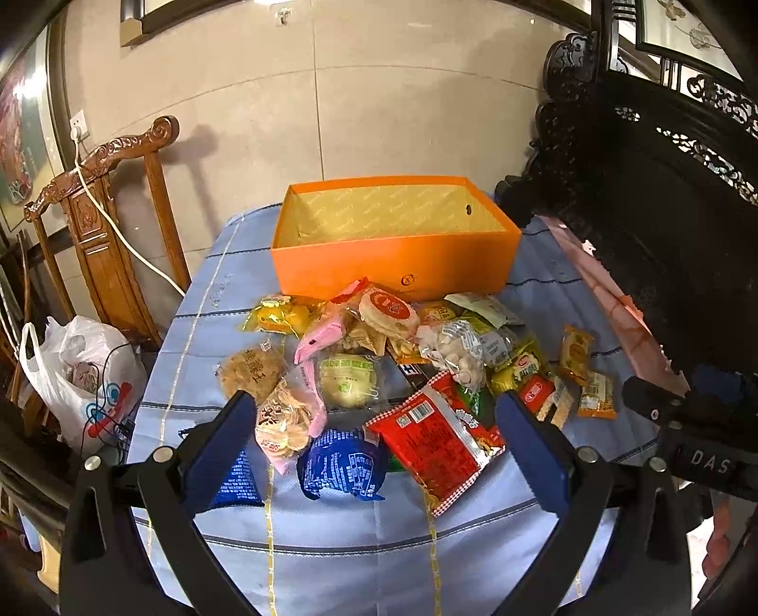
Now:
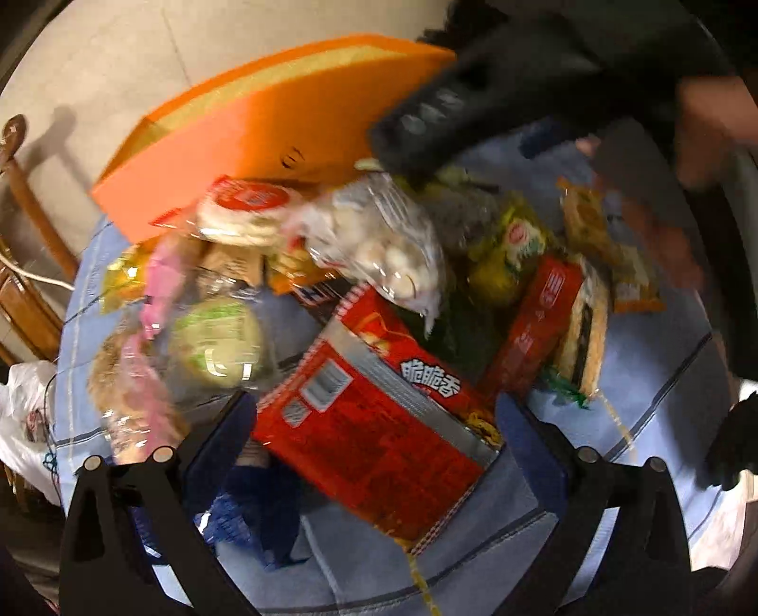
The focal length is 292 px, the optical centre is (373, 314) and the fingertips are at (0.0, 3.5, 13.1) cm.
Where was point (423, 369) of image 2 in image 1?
[464, 414]
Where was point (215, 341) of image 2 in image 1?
[355, 379]
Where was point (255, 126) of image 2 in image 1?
[396, 255]
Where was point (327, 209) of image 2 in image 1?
[437, 332]
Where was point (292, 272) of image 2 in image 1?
[404, 355]
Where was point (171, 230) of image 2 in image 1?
[343, 309]
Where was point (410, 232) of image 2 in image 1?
[472, 354]
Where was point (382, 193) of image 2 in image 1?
[463, 332]
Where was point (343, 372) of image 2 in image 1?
[431, 407]
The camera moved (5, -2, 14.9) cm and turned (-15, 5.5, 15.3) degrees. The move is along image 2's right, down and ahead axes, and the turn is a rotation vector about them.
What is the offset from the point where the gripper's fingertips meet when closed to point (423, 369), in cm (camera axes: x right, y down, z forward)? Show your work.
Same point in image 1: (464, 414)
Lens distortion: too large to triangulate
Depth by eye ~ 11.1 cm
Right of the camera = (x - centre x) * depth / focal length = (423 - 373) * 11.1 / 292 = 1.9 cm
Down from the camera = (y - centre y) * depth / focal length = (369 - 314) * 11.1 / 292 = 2.1 cm
From the fingertips = (right, down, depth) - fingertips = (1.9, 2.1, 11.1) - (0.0, 3.5, 13.1) = (1.9, -1.4, -2.0) cm
Between the fingers? no
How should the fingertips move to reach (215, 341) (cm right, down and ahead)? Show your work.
Same point in image 1: (355, 379)
Lens distortion: too large to triangulate
Depth by eye ~ 14.3 cm
Right of the camera ~ -8.7 cm
Down from the camera ~ 1.5 cm
From the fingertips = (right, down, depth) - fingertips = (-8.7, 1.5, 14.3) - (0.0, 3.5, 13.1) = (-8.7, -2.0, 1.2) cm
Between the fingers? no
